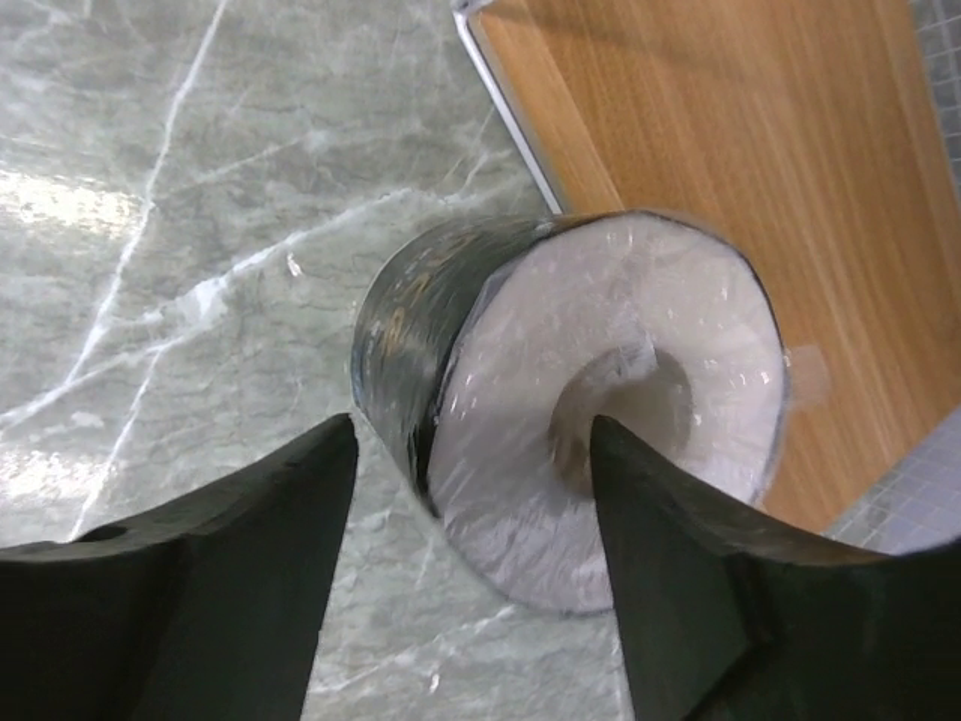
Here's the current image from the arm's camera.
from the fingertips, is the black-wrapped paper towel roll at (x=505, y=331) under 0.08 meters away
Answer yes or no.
Yes.
